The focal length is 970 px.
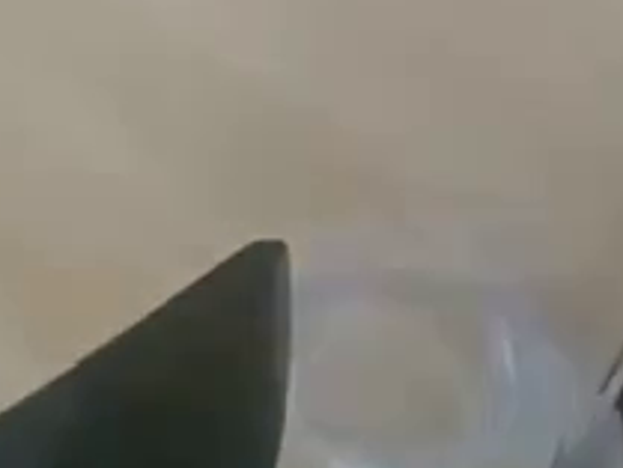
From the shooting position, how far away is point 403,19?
0.220 meters

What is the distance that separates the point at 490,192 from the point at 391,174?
23 millimetres

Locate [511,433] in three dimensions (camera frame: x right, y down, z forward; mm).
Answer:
(46, 45, 222)

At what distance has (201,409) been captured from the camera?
7.3 centimetres

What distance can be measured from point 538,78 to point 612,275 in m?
0.050

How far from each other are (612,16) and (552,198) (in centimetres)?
4.5

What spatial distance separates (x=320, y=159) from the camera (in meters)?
0.227

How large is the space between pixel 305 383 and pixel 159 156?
63 millimetres

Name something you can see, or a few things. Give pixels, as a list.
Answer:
- glass (421, 421)

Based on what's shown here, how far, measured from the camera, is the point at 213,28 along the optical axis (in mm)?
225

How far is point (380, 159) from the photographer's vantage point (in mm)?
226

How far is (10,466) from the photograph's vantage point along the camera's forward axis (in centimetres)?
6.2

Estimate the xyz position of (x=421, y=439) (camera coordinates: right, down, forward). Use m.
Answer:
(0.026, 0.047, 0.226)

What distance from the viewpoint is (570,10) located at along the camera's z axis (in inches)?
8.49

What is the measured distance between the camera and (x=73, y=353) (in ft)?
0.794
